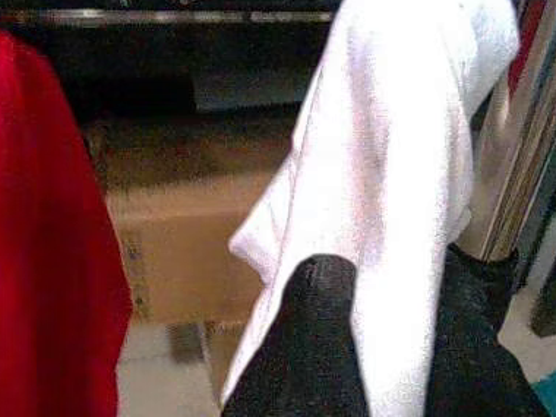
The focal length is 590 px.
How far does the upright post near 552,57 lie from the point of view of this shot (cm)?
14.3
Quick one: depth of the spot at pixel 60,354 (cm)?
30.9
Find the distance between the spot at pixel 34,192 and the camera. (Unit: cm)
27.5
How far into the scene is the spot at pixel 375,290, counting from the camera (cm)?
6.9
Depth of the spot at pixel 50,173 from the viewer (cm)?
28.3
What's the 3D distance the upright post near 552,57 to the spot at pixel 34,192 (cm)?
22.4
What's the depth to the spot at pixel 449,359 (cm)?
6.7
